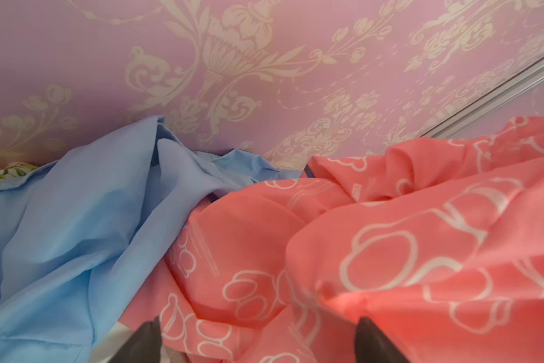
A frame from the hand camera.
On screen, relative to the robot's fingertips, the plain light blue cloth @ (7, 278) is higher.
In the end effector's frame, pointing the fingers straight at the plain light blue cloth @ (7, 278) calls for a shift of 7 inches left and 3 inches down.
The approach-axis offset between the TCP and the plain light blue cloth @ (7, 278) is 4 inches.
